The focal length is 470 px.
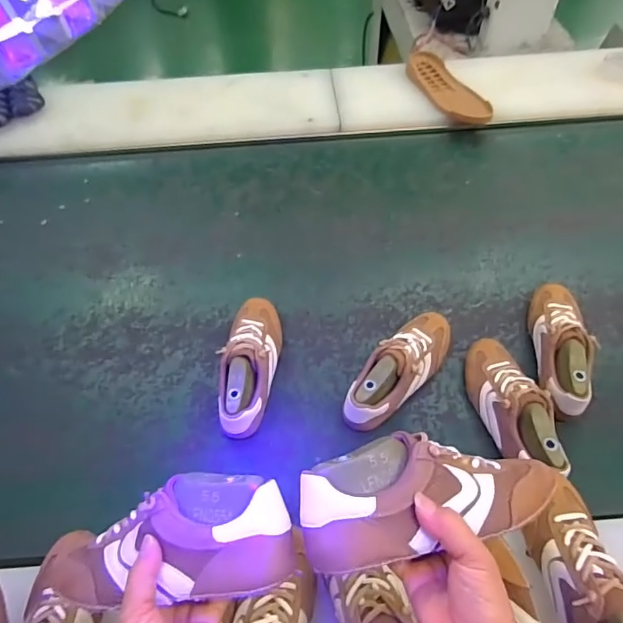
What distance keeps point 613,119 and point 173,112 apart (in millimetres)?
1024

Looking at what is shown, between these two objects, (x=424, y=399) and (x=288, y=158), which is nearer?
(x=424, y=399)

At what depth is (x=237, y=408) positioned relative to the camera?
2.119ft

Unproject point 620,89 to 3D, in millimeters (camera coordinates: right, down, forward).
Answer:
(776, -558, 1173)

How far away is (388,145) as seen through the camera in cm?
108.1

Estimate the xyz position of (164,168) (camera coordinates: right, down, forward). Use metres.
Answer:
(-0.336, -0.327, 1.069)

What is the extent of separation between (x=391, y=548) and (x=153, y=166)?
98.2 cm

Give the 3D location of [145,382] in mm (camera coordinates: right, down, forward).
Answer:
(-267, 114, 753)

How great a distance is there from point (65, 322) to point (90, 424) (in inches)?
8.24

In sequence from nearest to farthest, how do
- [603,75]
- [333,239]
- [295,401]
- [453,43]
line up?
[295,401], [333,239], [603,75], [453,43]

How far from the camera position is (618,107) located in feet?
3.897

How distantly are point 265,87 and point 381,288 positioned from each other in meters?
0.668

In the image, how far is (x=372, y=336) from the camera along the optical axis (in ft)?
2.632

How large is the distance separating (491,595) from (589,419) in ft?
1.635

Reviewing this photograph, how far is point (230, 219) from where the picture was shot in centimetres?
95.8

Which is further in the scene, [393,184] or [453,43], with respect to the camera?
[453,43]

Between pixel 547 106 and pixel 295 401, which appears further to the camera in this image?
pixel 547 106

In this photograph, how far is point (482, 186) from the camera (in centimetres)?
101.6

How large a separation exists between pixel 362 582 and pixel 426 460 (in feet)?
0.642

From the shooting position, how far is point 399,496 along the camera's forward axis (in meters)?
0.361

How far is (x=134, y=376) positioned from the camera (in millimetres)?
761

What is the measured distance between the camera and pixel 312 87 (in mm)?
1168

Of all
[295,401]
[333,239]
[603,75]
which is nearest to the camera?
[295,401]
